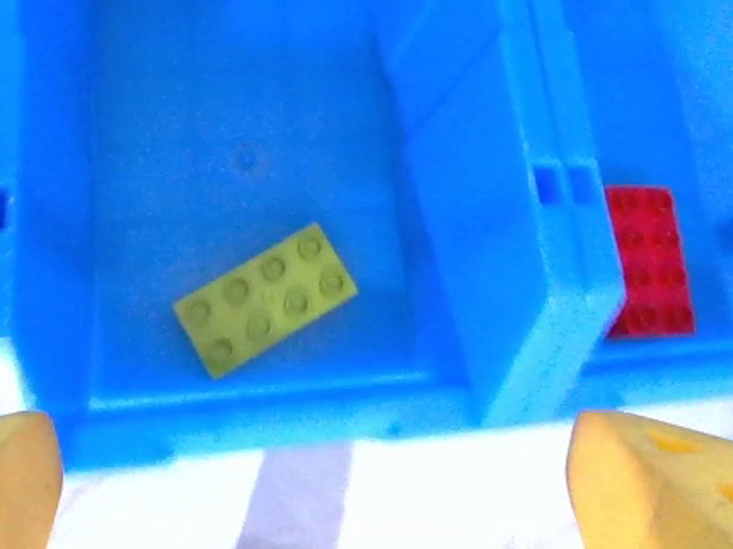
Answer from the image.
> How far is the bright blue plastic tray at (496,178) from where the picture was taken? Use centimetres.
20.2
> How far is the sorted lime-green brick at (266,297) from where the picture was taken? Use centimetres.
25.2
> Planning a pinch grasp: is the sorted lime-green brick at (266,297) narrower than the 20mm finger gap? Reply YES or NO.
NO
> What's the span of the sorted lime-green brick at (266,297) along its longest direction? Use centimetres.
6.5
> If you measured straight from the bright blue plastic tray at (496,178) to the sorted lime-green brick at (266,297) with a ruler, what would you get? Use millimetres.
98
